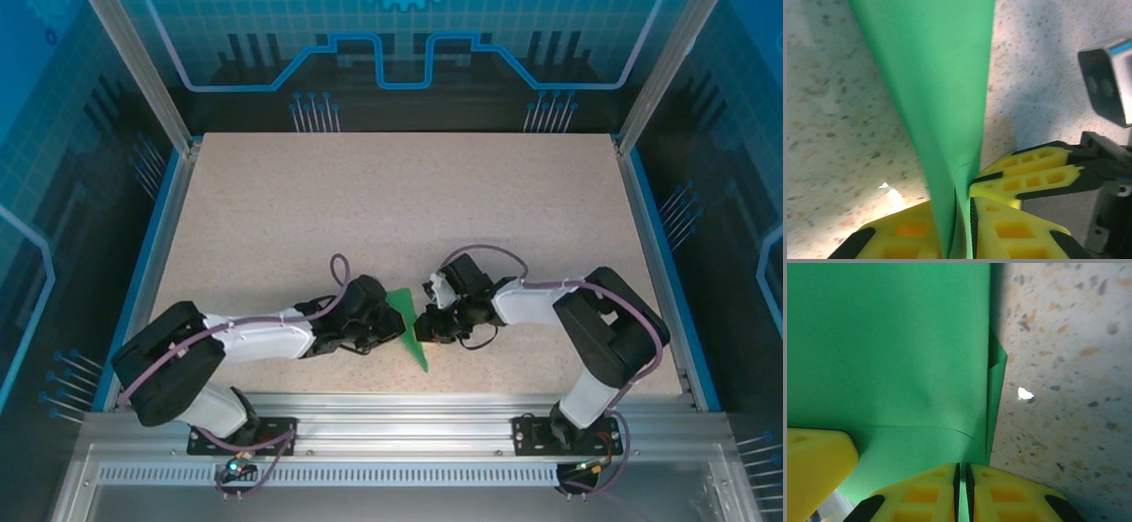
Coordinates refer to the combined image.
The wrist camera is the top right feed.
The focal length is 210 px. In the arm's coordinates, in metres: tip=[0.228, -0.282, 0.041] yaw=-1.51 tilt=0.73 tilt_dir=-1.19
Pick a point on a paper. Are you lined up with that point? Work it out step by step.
Paper: pixel (938, 81)
Going straight down, the gripper lands at: (931, 184)
Offset right in the image ≈ 0.008 m
Offset up in the image ≈ 0.054 m
Image right, in the arm's axes = (cos(yaw), sin(yaw)) = (cos(-1.51), sin(-1.51)) = (0.061, -0.998)
Image up, in the arm's axes = (-sin(yaw), cos(yaw)) = (0.998, 0.061)
Move = offset right · image right + offset up · image up = 0.008 · (0.061, -0.998) + 0.054 · (0.998, 0.061) = (0.054, -0.005) m
New position = tip + move = (0.228, -0.282) + (0.054, -0.005) = (0.282, -0.287) m
Length of the move = √(0.054² + (-0.005)²) = 0.054 m
Lined up (within 0.02 m)? 0.054 ≥ 0.02, so no
